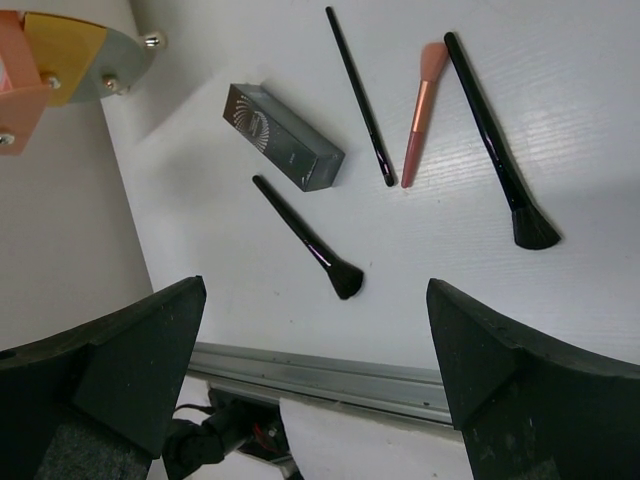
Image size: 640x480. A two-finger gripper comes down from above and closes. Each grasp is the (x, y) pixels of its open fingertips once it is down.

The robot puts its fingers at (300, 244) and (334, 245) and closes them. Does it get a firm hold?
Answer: No

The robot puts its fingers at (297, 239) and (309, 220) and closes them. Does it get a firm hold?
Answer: Yes

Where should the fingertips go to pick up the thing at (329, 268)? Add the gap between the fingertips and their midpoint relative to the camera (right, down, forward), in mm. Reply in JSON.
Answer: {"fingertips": [[300, 243], [314, 224]], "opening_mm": 35, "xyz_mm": [-24, -3, 444]}

